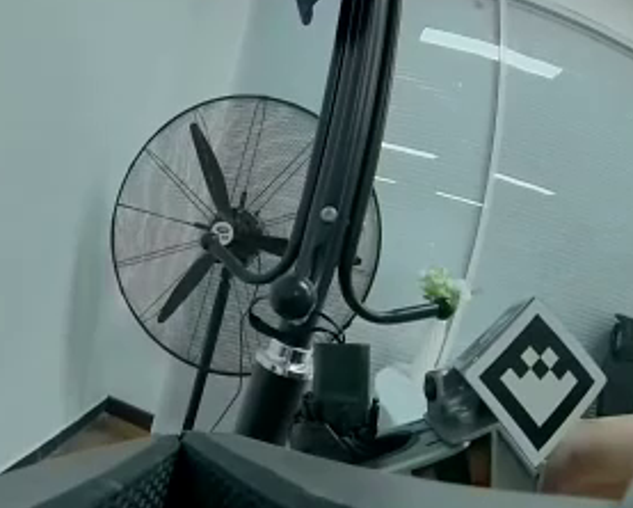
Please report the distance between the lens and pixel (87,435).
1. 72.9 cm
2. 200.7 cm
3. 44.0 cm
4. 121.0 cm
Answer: 4
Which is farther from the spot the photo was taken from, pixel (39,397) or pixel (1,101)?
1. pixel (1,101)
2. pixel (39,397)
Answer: 2
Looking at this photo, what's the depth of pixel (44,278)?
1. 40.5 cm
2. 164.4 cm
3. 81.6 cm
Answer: 3
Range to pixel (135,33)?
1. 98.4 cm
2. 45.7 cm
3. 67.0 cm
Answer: 1
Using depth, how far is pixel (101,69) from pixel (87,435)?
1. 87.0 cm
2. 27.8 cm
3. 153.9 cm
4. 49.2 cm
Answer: 3
